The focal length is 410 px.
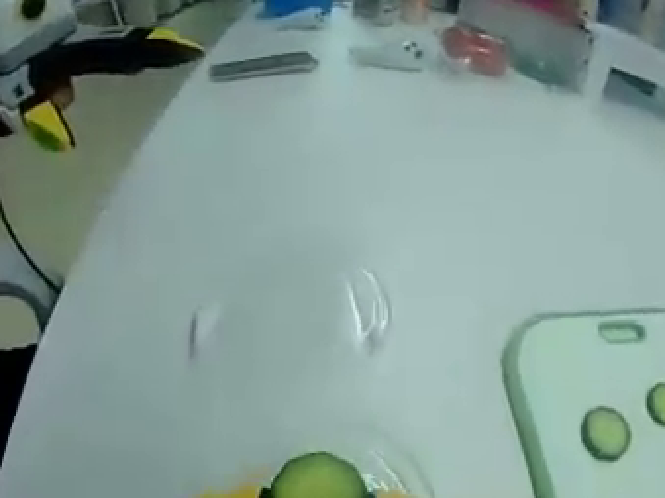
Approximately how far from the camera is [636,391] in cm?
18.9

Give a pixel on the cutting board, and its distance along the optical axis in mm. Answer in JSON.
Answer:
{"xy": [646, 487], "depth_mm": 143}

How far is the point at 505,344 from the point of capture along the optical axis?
22.2 cm

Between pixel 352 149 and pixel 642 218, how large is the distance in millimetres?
316

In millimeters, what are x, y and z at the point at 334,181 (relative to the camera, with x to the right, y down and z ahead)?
(2, -57, 345)

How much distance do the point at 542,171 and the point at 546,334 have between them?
23.7 centimetres

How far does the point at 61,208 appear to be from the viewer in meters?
1.760

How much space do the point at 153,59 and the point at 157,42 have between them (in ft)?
0.051

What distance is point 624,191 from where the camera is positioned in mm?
390

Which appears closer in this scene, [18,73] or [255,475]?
[255,475]

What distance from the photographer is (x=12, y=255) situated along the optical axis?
1.208 feet

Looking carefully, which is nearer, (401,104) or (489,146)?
(489,146)

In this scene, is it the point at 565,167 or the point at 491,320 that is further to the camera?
the point at 565,167

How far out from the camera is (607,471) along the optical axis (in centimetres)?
15.3

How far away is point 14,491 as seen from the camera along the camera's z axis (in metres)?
0.132

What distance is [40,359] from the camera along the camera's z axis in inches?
7.63

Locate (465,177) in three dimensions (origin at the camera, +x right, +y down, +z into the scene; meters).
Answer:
(0.122, -0.068, 0.365)

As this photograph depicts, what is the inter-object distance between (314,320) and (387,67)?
1.778 ft
